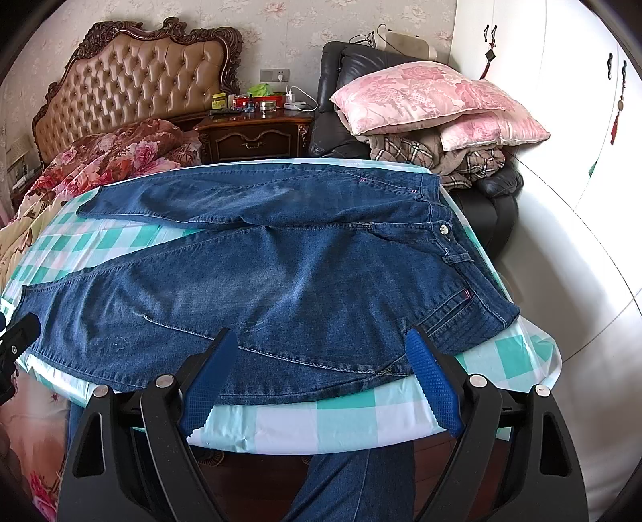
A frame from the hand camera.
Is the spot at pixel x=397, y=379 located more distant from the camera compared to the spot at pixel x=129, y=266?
No
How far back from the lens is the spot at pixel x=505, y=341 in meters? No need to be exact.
0.24 meters
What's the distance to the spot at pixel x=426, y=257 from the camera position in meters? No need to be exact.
0.32 meters
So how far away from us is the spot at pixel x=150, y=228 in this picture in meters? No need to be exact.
0.37 meters
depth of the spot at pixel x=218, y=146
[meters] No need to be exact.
1.02 meters
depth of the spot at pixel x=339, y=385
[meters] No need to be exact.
0.21 meters
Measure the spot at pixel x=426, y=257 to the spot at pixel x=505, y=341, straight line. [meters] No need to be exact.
0.16 meters
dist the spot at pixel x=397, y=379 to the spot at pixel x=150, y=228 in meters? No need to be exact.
0.46 meters
